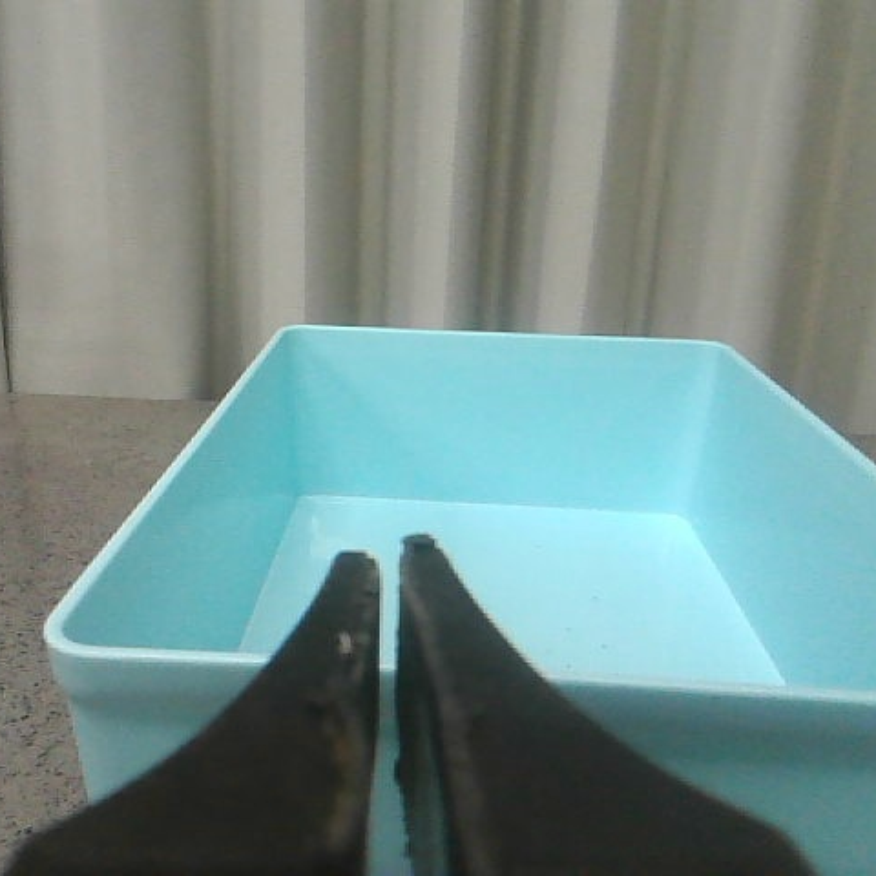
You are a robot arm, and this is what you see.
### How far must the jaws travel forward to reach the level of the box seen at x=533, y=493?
345 mm

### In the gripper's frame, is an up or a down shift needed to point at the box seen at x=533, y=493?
down

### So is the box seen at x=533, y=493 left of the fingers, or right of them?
right

